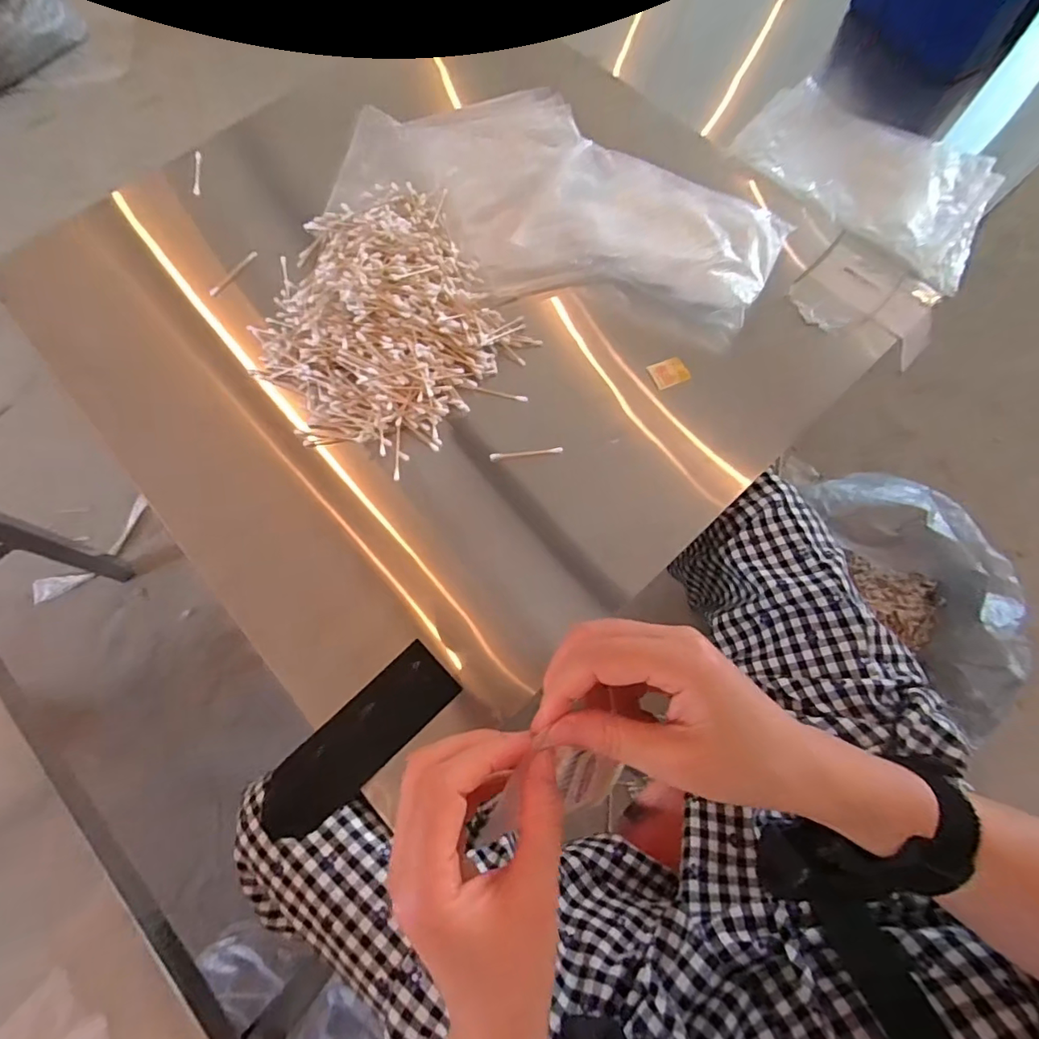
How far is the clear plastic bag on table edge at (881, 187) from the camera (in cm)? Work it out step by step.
Edges: (745, 125), (964, 271)
True span ≈ 31.5 cm
Span in the image = √((964 - 745)² + (271 - 125)²) = 263 px
Focal length ≈ 540 px
Depth = focal length × true span / span in the image = 540 × 31.5 / 263 = 64.7 cm
